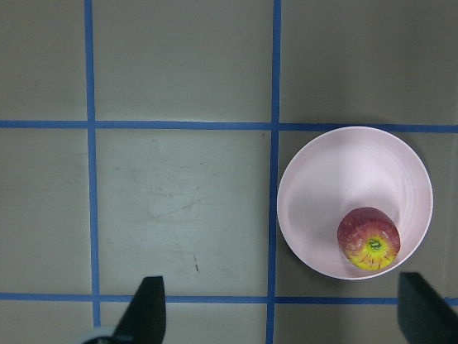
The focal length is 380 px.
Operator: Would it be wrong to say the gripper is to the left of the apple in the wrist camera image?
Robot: no
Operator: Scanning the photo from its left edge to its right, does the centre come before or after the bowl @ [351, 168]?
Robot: before
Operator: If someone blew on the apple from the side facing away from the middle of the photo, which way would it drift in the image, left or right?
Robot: left
